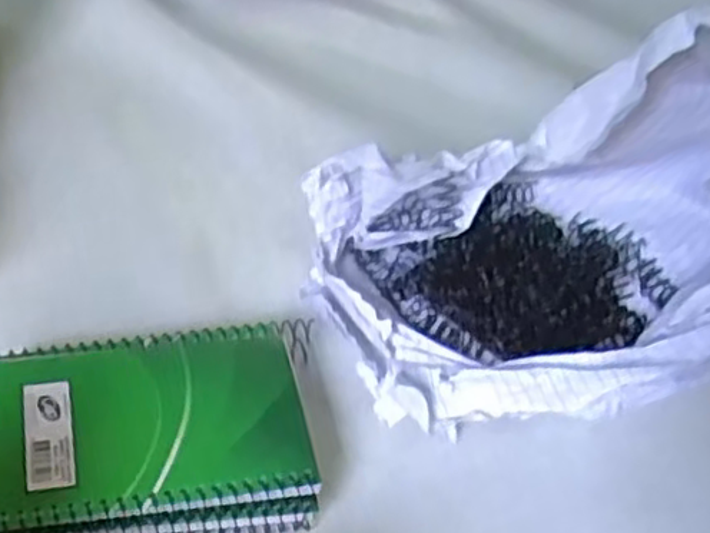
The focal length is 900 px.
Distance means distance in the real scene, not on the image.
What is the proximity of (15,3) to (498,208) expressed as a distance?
13.60 inches

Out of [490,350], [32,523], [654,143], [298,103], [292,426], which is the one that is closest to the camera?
[32,523]

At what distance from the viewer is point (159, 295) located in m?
0.46

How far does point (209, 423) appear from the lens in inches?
14.51

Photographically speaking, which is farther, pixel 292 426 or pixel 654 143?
pixel 654 143

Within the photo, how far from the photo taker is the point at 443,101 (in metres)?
0.58

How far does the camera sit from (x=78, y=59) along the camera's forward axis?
1.868ft

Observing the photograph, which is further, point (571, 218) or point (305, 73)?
point (305, 73)

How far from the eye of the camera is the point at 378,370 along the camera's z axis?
16.74 inches

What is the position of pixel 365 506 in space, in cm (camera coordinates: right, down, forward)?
(0.4, 10.6, 39.2)

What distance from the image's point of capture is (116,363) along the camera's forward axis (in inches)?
15.19

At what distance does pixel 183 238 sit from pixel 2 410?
157 mm

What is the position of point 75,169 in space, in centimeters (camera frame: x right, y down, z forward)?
(-16.1, -5.5, 50.6)

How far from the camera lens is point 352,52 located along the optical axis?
0.62 m

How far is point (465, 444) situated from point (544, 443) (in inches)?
1.57

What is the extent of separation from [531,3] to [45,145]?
1.313 ft

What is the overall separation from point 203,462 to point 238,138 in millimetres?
246

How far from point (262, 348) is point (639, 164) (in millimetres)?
232

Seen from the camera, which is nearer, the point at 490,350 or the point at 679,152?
the point at 490,350

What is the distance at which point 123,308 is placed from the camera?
1.461ft

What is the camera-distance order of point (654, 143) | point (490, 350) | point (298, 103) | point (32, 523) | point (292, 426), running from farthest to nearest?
1. point (298, 103)
2. point (654, 143)
3. point (490, 350)
4. point (292, 426)
5. point (32, 523)

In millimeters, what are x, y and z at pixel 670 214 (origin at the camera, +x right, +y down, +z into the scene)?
(170, -27, 512)

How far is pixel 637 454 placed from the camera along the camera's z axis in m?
0.43
